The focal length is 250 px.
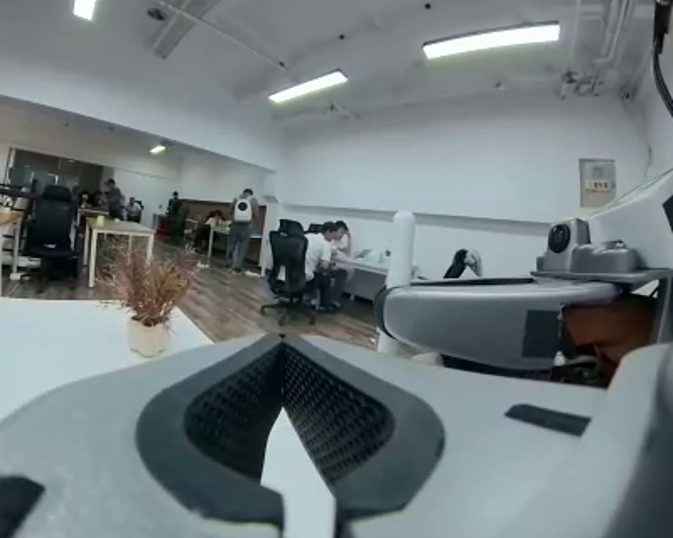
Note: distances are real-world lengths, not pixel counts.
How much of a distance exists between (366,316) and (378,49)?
3.39 meters

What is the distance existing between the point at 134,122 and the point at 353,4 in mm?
3182

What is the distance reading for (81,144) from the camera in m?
3.17

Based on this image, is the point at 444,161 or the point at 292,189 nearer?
the point at 444,161

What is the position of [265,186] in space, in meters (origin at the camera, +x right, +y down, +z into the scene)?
(-1.390, -1.635, 4.746)

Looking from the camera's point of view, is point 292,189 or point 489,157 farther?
point 292,189

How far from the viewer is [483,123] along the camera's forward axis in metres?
2.88

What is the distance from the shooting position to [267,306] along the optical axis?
10.360ft

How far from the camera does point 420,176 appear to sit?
340.4 centimetres

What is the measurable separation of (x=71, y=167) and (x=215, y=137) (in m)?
3.60

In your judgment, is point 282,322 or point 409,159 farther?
point 409,159

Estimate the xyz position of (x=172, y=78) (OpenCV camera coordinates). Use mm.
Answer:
(-2363, -2793, 2574)

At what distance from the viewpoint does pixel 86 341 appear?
1.424ft

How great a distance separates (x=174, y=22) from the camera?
1.75 meters

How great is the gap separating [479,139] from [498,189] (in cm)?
69.5

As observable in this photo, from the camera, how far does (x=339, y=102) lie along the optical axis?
11.443 feet

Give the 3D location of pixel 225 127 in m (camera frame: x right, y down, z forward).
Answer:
(-1.823, -2.359, 3.541)

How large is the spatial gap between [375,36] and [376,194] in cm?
215.7

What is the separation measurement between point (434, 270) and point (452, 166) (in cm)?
140.2

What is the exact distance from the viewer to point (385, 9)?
177.8 centimetres

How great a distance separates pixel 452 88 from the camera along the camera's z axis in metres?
2.76
